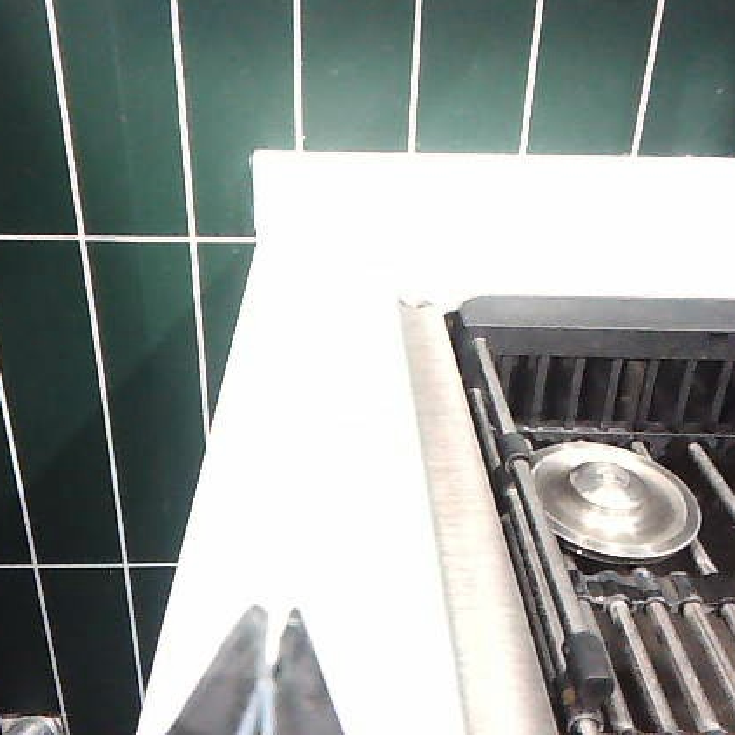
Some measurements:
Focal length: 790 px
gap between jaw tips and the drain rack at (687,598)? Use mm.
It measures 304 millimeters.

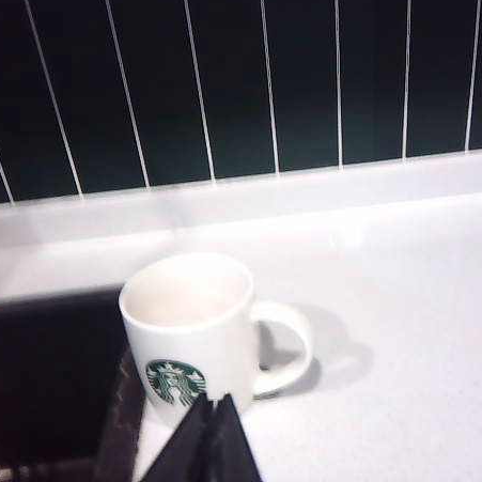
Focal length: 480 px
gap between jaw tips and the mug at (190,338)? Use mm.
It measures 193 millimeters.

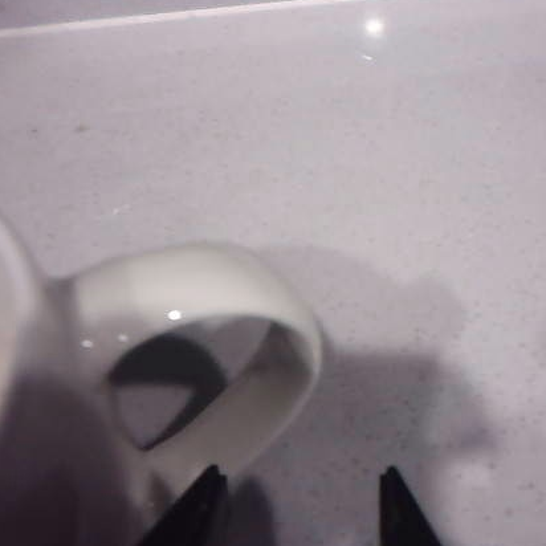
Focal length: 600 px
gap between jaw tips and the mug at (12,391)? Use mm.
It measures 45 millimeters.

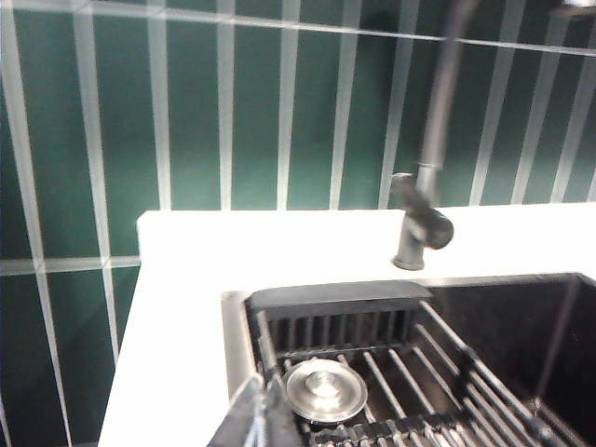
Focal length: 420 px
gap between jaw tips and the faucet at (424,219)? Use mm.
It measures 421 millimeters.

